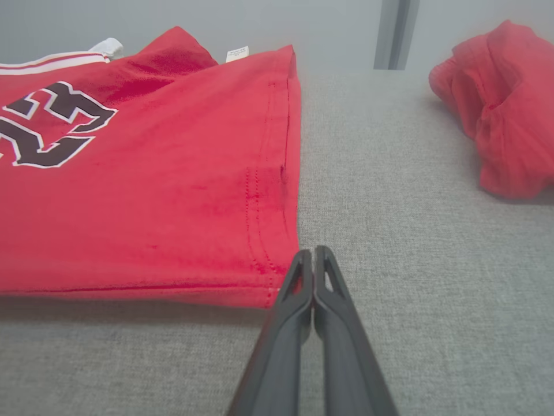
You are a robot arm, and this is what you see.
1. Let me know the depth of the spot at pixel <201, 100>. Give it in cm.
Estimated at 23.2 cm.
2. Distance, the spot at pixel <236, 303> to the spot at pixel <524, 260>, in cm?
About 14.2 cm apart.
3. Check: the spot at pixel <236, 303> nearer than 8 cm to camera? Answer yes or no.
no
